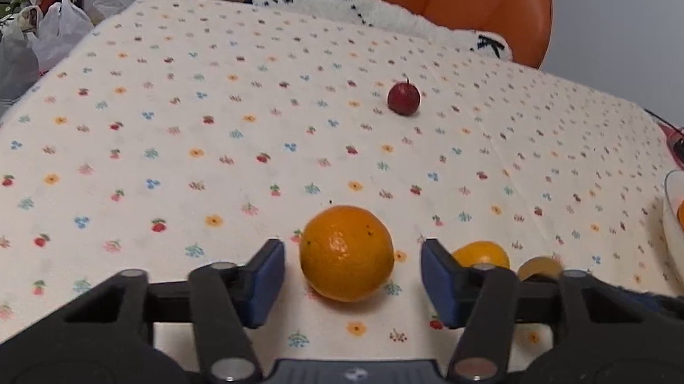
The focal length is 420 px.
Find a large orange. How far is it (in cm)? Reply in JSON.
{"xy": [346, 252], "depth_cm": 14.9}
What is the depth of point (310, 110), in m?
0.274
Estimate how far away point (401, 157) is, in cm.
26.0
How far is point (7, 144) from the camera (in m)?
0.168
